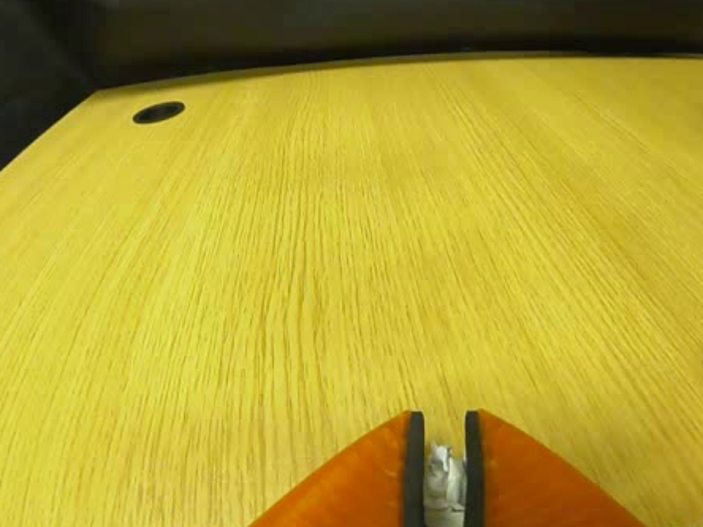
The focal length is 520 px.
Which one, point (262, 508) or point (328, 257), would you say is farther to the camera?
point (328, 257)

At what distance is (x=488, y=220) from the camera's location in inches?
10.75

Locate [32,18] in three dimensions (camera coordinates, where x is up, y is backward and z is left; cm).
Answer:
(27.8, -40.9, 36.5)

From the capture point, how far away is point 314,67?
1.718ft

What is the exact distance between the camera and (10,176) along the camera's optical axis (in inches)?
15.13

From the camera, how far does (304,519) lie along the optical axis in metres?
0.090

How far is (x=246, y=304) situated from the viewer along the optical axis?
0.236 m

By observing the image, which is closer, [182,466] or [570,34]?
[182,466]

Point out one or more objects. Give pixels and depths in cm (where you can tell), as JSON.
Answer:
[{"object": "wooden desktop", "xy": [322, 239], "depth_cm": 27.3}, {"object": "white crumpled paper", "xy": [442, 480]}]

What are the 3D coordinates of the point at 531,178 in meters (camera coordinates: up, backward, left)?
(0.062, -0.308, -0.116)

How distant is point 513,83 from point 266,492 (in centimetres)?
46.2

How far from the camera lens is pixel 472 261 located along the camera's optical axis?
0.805 feet

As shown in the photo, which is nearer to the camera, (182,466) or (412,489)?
(412,489)

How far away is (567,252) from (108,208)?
0.292m

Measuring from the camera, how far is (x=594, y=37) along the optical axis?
1.609 feet

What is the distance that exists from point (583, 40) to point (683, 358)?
0.489 meters

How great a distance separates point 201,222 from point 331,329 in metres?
0.128

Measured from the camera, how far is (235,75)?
20.65 inches
